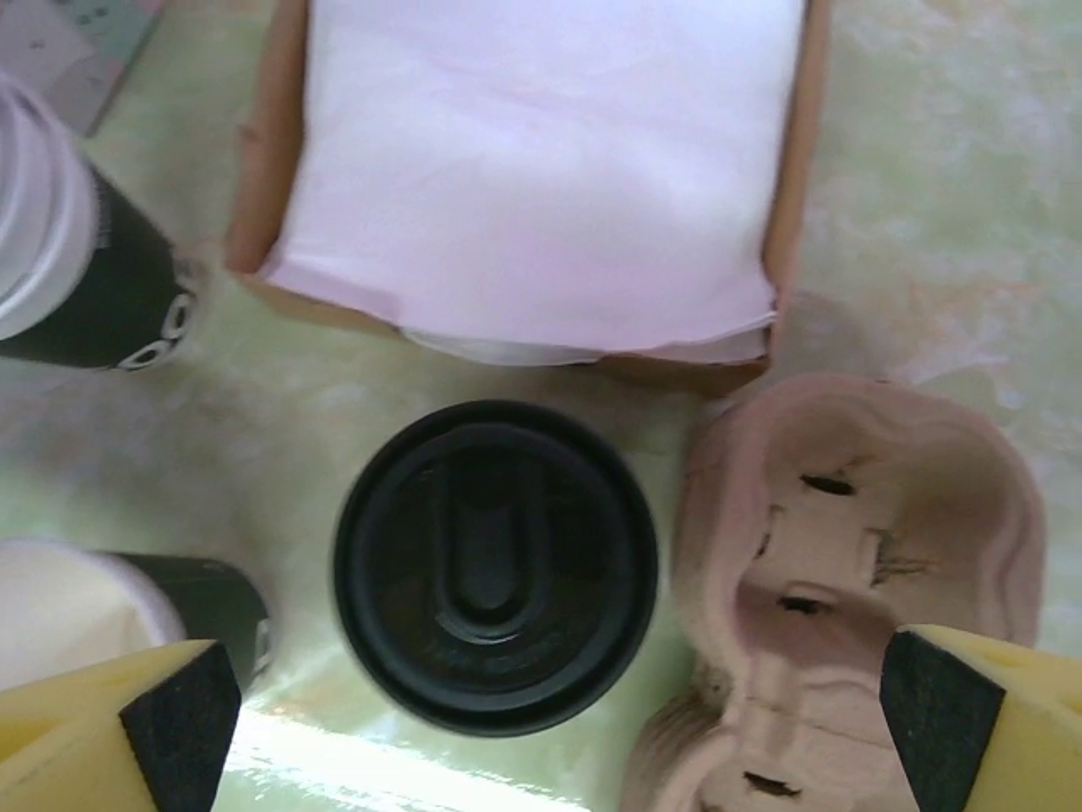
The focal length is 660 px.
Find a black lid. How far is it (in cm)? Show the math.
Location: (497, 550)
Endpoints: (496, 401), (496, 735)
Size in pixels = 735 − 401 = 334 px
Physical size ≈ 8.7 cm
Depth = focal length × physical size / size in pixels = 660 × 8.7 / 334 = 17.2 cm
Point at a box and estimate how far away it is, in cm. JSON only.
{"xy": [273, 136], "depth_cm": 25.9}
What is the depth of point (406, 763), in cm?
27.0
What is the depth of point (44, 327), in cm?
20.7
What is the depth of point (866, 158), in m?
0.311
